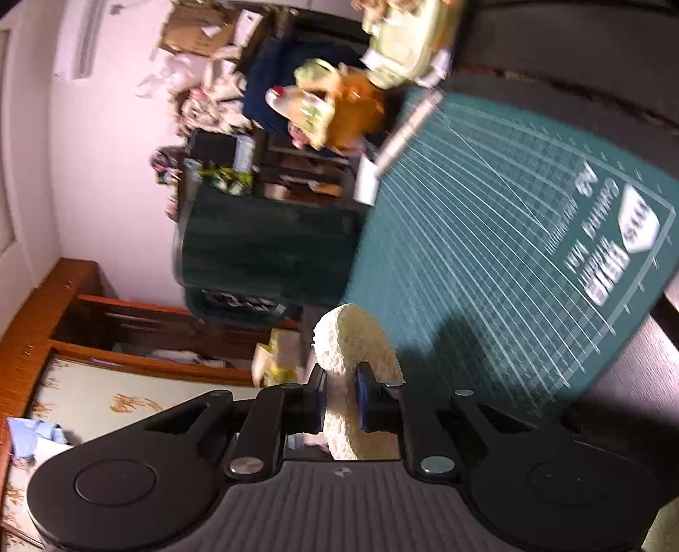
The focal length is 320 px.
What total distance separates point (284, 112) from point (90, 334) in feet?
9.76

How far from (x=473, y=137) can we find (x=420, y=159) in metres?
0.08

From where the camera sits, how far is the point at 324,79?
338 mm

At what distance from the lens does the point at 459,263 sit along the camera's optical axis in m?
0.19

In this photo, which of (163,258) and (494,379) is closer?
(494,379)

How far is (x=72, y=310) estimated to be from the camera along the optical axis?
1983 millimetres

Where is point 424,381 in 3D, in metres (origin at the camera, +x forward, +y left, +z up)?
(0.214, -0.060, -0.074)

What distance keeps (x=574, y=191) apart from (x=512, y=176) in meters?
0.04

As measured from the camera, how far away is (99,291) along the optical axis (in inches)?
99.95

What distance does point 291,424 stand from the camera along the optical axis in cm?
8.4

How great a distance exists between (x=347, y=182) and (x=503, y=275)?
0.40 meters

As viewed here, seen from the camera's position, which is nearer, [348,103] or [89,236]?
[348,103]

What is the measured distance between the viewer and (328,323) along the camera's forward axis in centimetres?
13.3

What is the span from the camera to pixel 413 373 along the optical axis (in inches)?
9.11

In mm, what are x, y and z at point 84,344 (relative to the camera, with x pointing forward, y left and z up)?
(2126, 2238, -552)

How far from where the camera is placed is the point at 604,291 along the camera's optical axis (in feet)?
0.30

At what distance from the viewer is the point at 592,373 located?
0.301ft

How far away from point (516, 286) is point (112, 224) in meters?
2.99

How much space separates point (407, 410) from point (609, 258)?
3.81 inches

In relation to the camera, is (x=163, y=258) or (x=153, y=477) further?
(x=163, y=258)

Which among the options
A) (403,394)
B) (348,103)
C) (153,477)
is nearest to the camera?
(153,477)

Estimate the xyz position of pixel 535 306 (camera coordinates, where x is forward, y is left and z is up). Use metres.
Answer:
(0.128, -0.090, -0.013)

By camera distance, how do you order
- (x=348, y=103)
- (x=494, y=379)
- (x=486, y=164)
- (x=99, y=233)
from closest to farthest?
(x=494, y=379), (x=486, y=164), (x=348, y=103), (x=99, y=233)
